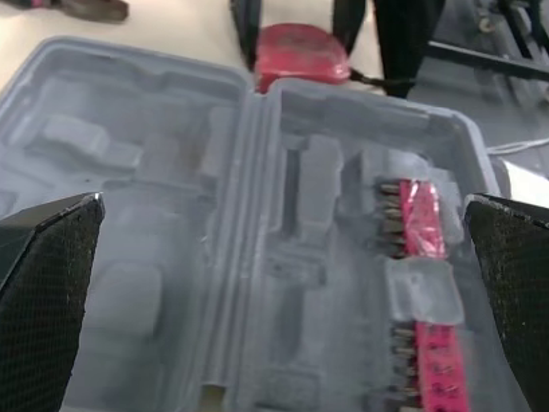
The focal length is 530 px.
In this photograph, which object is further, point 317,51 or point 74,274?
point 317,51

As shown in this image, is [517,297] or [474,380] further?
[474,380]

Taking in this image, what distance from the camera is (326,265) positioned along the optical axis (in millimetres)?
235

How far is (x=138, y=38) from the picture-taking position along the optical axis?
12.91 inches

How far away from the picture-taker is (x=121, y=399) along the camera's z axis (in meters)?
0.182

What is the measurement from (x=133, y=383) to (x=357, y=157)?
15.6 cm

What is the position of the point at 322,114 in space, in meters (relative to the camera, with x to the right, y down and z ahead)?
(0.026, -0.050, 0.291)

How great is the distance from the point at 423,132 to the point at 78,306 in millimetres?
254

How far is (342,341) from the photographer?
21.4 centimetres

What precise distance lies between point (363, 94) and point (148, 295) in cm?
16.1

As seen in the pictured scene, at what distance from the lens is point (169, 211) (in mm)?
236

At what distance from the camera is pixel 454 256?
9.67 inches

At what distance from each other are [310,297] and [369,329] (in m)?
0.026

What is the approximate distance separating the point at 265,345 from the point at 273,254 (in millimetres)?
42

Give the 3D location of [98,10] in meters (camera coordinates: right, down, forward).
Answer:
(-0.111, -0.123, 0.320)

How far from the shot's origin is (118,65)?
274mm

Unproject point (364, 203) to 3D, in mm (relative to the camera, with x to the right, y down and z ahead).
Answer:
(42, -2, 258)

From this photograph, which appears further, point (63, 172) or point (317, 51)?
point (317, 51)

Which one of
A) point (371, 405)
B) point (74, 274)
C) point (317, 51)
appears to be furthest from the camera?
point (317, 51)

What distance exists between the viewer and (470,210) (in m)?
0.108

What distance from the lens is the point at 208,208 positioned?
240 mm

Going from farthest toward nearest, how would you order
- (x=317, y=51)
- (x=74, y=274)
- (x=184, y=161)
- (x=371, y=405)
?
1. (x=317, y=51)
2. (x=184, y=161)
3. (x=371, y=405)
4. (x=74, y=274)

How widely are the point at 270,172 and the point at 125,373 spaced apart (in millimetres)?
108
